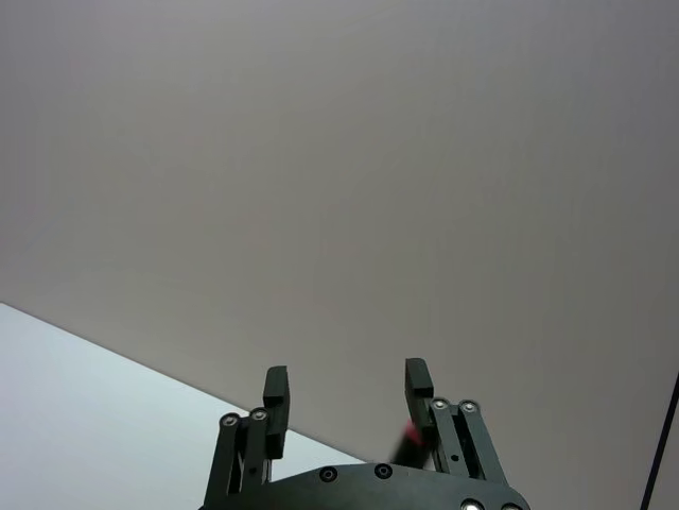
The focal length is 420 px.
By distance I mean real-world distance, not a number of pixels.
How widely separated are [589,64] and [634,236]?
0.447ft

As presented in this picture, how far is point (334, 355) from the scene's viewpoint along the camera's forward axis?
0.44 meters

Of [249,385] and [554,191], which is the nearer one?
[554,191]

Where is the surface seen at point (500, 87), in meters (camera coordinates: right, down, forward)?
(0.136, -0.140, 0.348)

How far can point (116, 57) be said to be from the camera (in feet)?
1.75

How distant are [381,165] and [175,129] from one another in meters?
0.27

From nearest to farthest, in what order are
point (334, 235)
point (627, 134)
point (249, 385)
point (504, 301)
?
point (627, 134), point (504, 301), point (334, 235), point (249, 385)

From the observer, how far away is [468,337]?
379mm

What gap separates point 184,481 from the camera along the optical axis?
1.213 feet

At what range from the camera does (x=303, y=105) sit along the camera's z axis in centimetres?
43.1

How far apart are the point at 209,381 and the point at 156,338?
3.98 inches

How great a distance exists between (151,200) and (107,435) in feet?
0.92

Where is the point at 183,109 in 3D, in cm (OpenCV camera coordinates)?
(-18.6, -17.5, 50.0)

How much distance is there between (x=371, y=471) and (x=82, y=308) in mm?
648

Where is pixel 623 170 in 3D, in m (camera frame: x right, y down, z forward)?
(0.217, -0.065, 0.315)

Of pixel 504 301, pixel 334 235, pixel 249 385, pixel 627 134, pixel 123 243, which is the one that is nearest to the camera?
pixel 627 134

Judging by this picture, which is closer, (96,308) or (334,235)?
(334,235)

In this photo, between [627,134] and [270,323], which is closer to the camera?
[627,134]

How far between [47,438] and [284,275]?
0.28 meters

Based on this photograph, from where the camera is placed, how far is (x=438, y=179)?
37.8 cm

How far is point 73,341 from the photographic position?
0.59 meters

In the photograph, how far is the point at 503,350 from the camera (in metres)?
0.37

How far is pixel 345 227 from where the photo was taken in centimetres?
42.4
